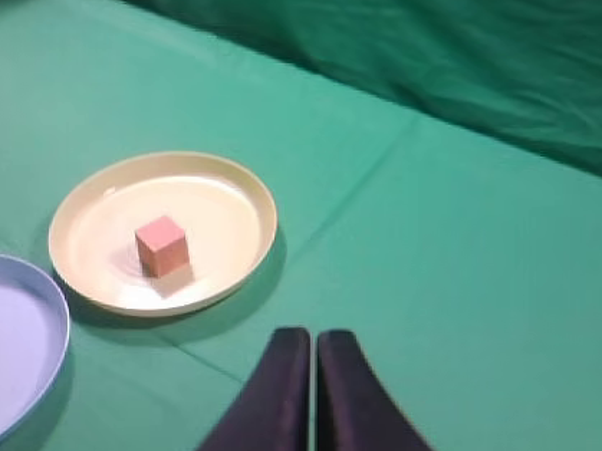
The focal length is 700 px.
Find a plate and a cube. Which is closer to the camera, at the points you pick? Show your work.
Plate: at (216, 200), depth: about 62.9 cm
Cube: at (161, 244), depth: about 54.9 cm
Comparison: 54.9 < 62.9
Answer: cube
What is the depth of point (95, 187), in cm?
63.0
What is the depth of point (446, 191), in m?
0.640
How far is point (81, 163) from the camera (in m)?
0.678
